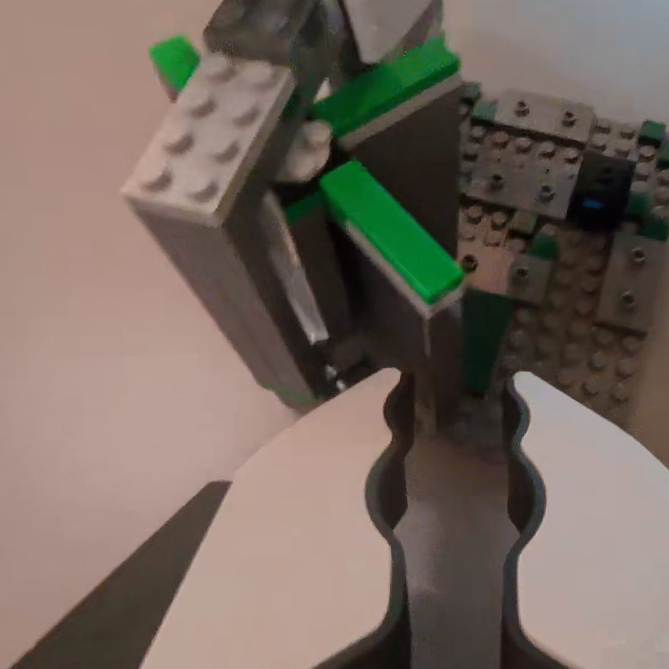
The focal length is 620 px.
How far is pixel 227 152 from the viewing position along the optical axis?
0.109 m

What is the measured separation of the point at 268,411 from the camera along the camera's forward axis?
0.183m

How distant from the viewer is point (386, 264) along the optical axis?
4.49 inches

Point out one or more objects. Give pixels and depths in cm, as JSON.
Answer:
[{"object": "lego build", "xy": [221, 196], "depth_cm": 10.7}, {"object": "grey studded baseplate", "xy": [572, 244], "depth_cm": 19.2}]

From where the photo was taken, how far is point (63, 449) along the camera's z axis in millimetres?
188

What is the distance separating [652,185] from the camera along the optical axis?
19.8 cm
